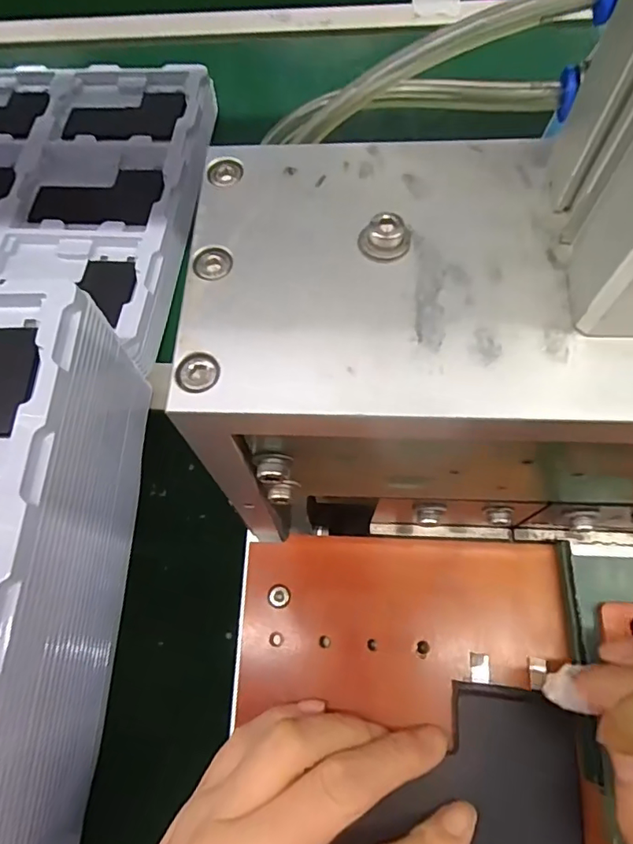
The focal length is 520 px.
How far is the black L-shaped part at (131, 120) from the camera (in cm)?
48.2
